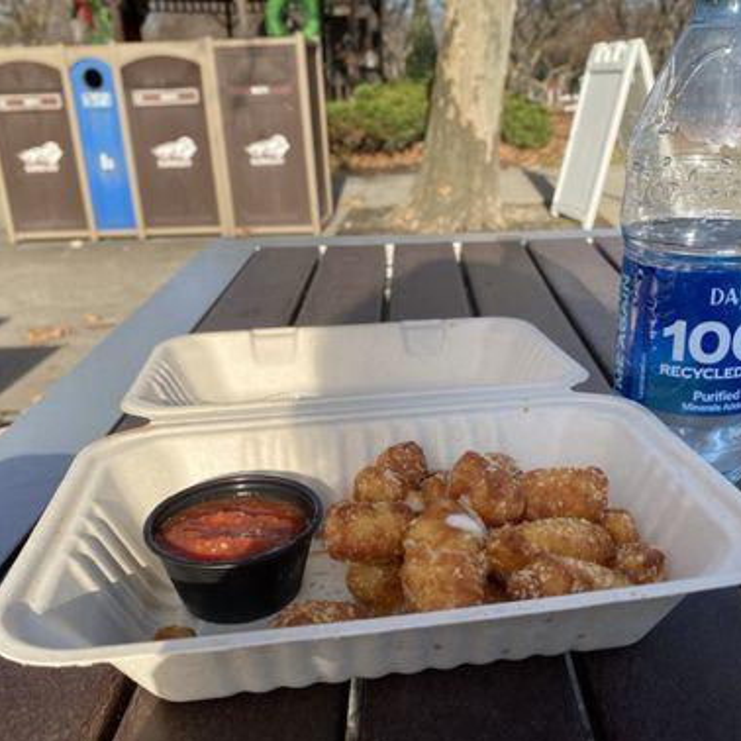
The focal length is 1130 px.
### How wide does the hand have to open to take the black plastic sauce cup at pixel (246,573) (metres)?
0.054 metres

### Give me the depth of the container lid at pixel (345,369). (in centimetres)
50.8 centimetres

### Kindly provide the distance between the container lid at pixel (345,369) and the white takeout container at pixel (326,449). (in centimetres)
10.7 centimetres

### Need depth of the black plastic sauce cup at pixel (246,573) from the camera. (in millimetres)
355 millimetres

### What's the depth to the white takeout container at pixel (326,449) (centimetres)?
40.6 centimetres

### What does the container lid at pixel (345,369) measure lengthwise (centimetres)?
20.0 centimetres

